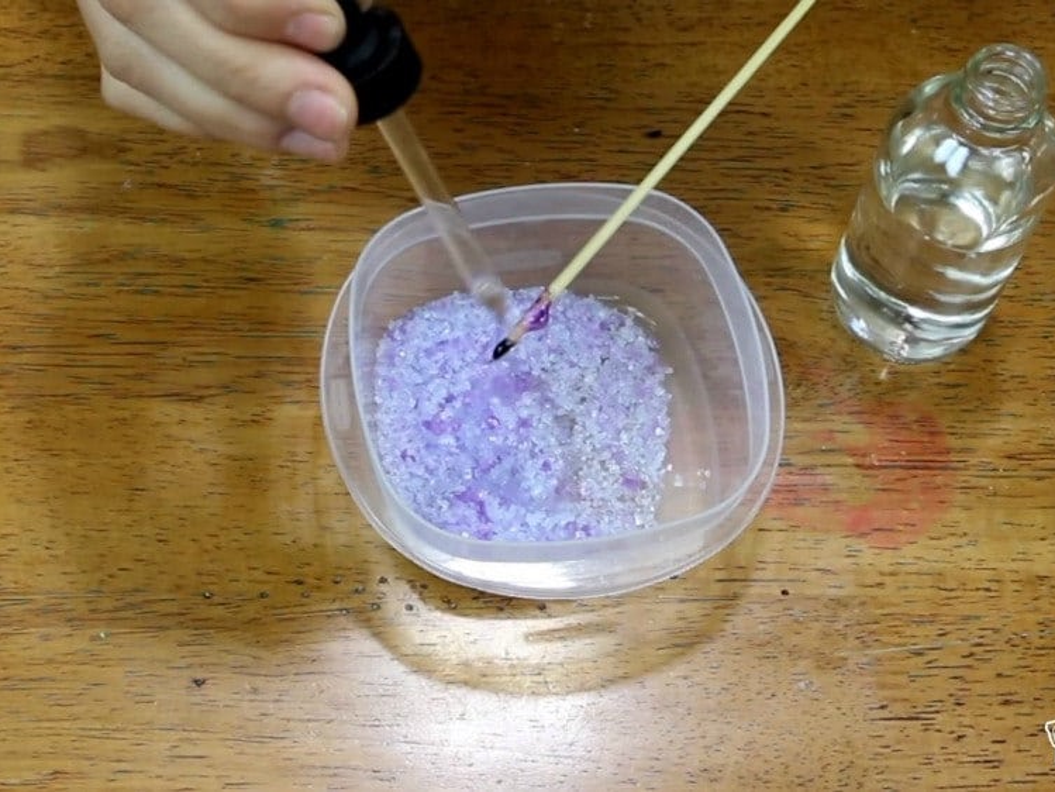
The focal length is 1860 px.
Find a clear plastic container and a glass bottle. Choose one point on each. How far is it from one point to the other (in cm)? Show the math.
Clear plastic container: at (626, 276), depth ≈ 51.1 cm
Glass bottle: at (950, 207), depth ≈ 48.5 cm
Difference across the image ≈ 8.5 cm
Depth difference = 51.1 - 48.5 = 2.6 cm
Distance = √(difference across the image² + depth difference²) = √(8.5² + 2.6²) = 8.9 cm
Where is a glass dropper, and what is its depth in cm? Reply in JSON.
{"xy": [444, 214], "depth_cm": 45.7}
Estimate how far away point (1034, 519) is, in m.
0.470
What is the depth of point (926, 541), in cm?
46.7
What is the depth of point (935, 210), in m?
0.485
